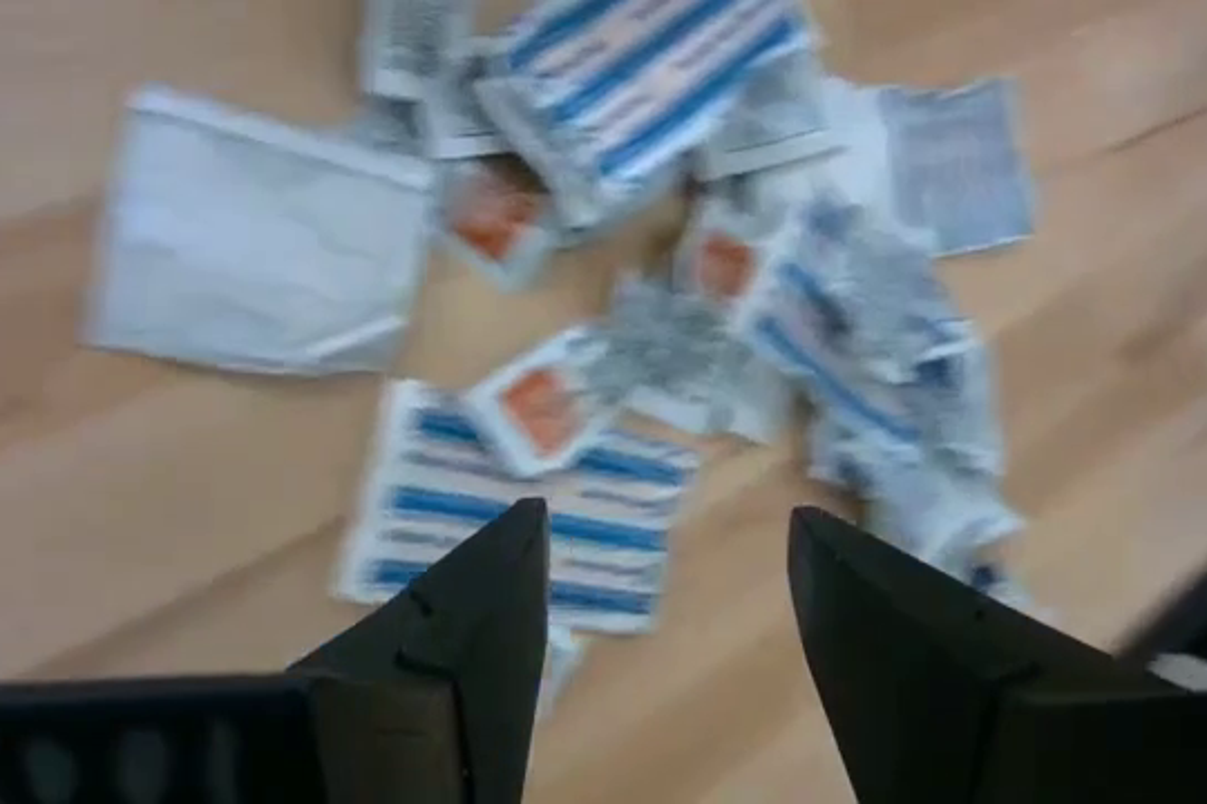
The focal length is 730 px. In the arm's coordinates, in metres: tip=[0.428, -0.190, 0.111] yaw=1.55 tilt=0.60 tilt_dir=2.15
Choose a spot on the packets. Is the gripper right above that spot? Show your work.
Packets: at (629, 311)
Spot straight below the gripper: (486, 478)
Gap right in the picture: about 0.039 m
Gap up in the picture: about 0.044 m
Picture right, in the arm's axes = (cos(yaw), sin(yaw)) = (cos(1.55), sin(1.55)) = (0.021, 1.000)
Picture up, in the arm's axes = (-sin(yaw), cos(yaw)) = (-1.000, 0.021)
Move = gap right * picture right + gap up * picture up = 0.039 * (0.021, 1.000) + 0.044 * (-1.000, 0.021) = (-0.043, 0.040) m
New position = tip + move = (0.428, -0.190) + (-0.043, 0.040) = (0.385, -0.150) m
Length of the move = sqrt((-0.043)^2 + 0.040^2) = 0.059 m
Lined up (within 0.02 m)? 0.059 >= 0.02, so no
